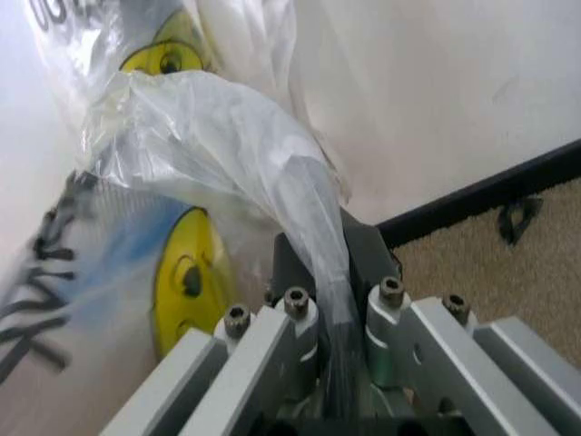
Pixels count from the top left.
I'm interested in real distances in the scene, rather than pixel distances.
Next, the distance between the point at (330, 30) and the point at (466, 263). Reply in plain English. A string stretched from the point at (330, 30) to the point at (466, 263) would measure 0.332 m.
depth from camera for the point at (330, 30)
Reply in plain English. Seen from the camera, the point at (330, 30) lies at a depth of 0.348 m.
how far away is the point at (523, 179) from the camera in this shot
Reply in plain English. The point at (523, 179) lies at roughly 0.441 m from the camera.
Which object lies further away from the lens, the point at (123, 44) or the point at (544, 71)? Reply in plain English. In this photo, of the point at (123, 44) and the point at (544, 71), the more distant one is the point at (544, 71).
